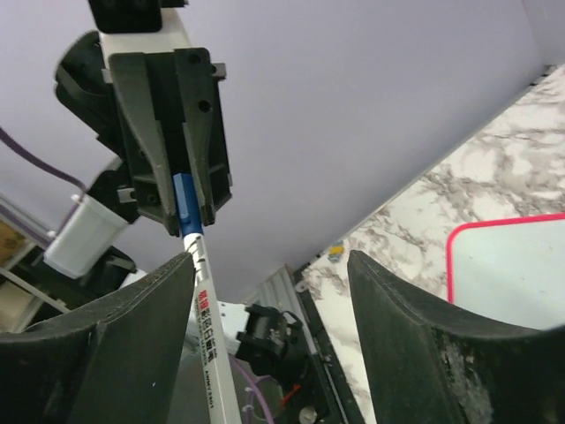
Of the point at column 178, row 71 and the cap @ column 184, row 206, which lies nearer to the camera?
the cap @ column 184, row 206
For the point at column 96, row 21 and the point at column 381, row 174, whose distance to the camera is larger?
the point at column 381, row 174
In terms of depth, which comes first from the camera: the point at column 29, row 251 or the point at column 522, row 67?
the point at column 522, row 67
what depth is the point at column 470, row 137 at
approximately 74.3 centimetres
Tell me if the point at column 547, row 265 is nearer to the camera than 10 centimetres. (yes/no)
no
